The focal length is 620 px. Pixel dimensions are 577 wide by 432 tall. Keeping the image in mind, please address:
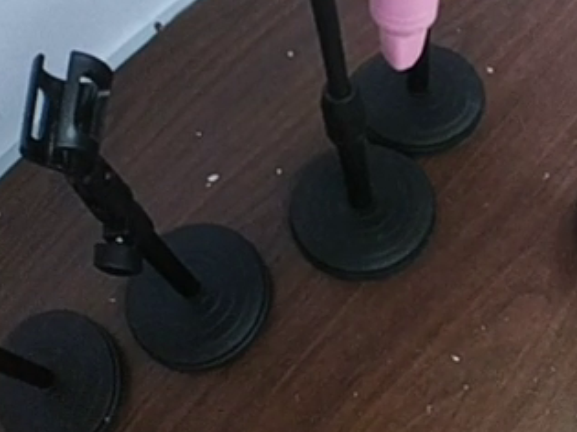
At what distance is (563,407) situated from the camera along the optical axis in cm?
36.9

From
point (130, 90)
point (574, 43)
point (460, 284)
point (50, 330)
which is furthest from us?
point (130, 90)

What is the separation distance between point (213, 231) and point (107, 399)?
14.8 centimetres

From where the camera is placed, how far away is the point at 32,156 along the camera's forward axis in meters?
0.265

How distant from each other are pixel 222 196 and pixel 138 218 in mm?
165

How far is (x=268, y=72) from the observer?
1.784ft

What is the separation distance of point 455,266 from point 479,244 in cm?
2.5

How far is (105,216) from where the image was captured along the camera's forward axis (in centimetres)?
31.4

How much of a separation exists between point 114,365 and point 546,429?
302 millimetres

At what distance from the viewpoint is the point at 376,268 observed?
0.425m

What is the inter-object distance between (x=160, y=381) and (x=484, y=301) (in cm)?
23.9

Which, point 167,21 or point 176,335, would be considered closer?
point 176,335

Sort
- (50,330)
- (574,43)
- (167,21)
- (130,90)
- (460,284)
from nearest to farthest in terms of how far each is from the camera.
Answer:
1. (460,284)
2. (50,330)
3. (574,43)
4. (130,90)
5. (167,21)

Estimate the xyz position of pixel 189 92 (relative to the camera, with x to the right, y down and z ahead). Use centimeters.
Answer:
(-9.1, -11.0, 55.0)

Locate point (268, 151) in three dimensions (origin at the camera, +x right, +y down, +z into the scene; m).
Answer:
(-0.017, -0.053, 0.505)

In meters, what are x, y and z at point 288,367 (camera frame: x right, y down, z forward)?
(-0.002, 0.105, 0.422)

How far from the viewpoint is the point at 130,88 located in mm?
567

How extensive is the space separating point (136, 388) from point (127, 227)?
0.167 meters

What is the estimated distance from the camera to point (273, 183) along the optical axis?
48.9 cm

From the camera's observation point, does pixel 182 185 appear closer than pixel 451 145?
No

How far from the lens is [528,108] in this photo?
0.475 meters

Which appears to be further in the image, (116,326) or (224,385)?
(116,326)

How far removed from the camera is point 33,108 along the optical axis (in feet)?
0.857
